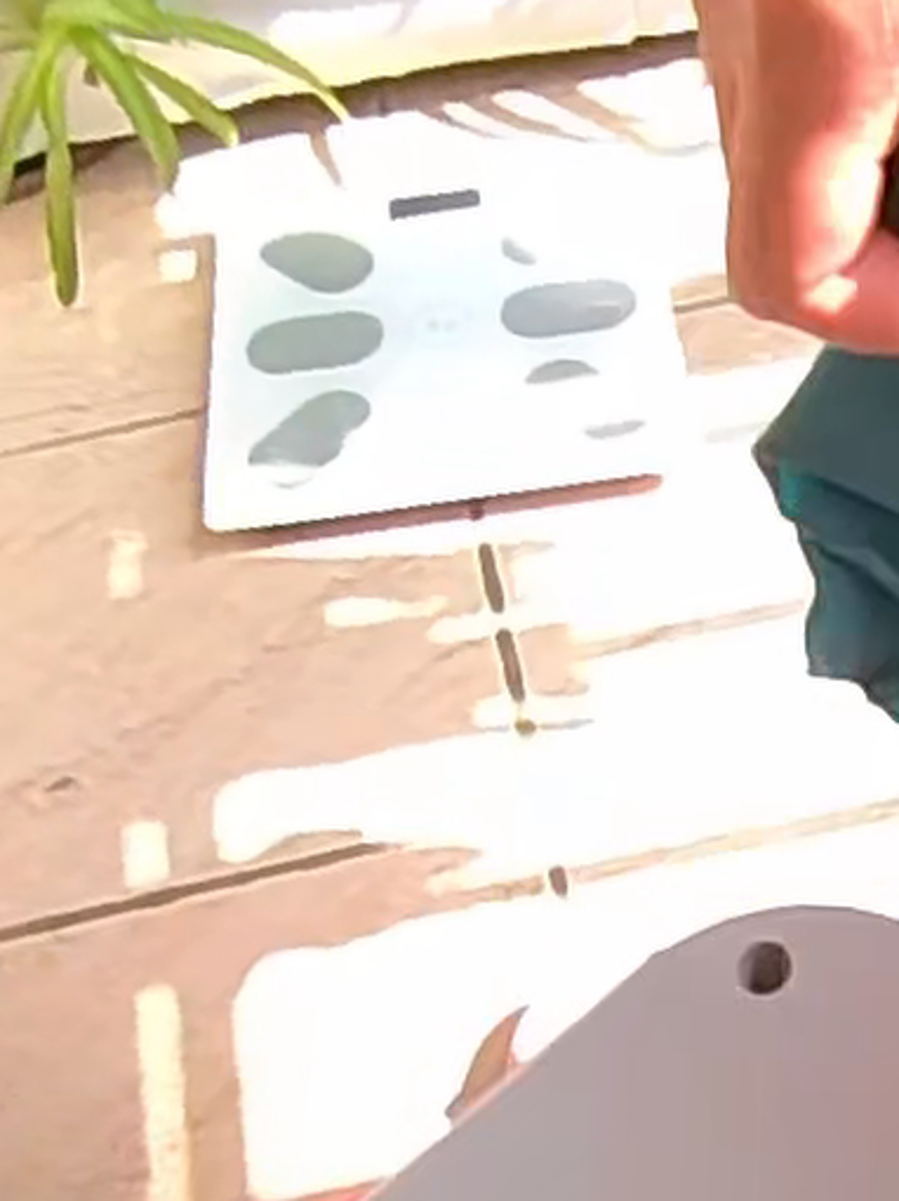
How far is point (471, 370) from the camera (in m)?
0.959
